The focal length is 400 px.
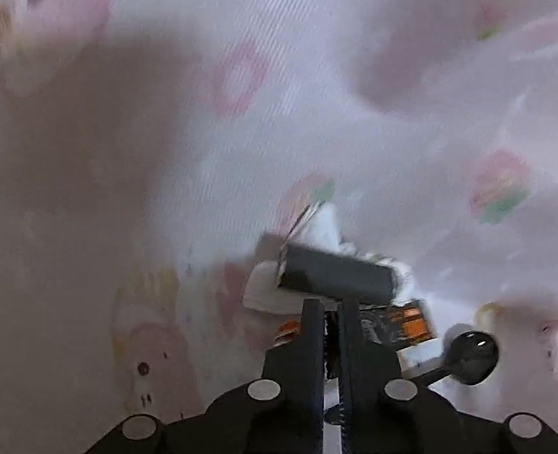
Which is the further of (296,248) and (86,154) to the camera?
(296,248)

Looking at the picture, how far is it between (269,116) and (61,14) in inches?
3.21

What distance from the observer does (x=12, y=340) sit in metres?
0.108

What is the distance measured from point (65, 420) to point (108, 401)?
17 millimetres

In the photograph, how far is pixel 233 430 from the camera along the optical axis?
6.4cm

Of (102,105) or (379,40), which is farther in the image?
(379,40)

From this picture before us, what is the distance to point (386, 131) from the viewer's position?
0.148m

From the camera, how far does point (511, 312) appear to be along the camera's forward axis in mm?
216

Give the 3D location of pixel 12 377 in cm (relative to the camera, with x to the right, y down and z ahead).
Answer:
(-8.8, 4.9, 10.3)

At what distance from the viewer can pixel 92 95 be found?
98mm

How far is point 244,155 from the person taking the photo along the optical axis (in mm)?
146

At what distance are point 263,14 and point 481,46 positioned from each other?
71 mm

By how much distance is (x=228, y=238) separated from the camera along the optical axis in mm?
158

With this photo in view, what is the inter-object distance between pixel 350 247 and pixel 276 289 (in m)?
0.042

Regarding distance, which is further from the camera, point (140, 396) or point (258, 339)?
point (258, 339)

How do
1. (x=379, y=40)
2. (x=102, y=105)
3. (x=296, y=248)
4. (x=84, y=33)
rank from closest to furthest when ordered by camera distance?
1. (x=84, y=33)
2. (x=102, y=105)
3. (x=379, y=40)
4. (x=296, y=248)

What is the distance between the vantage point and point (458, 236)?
163mm

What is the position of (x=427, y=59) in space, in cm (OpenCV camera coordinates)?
(4.9, -5.6, 12.1)

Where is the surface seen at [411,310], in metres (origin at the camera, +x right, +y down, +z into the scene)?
(0.062, 0.041, 0.183)

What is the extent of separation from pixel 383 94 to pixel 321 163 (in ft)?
0.119

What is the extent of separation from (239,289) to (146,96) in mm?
81

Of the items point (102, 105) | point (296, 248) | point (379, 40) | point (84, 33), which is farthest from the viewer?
point (296, 248)

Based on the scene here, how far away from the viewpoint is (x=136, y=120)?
11.4cm
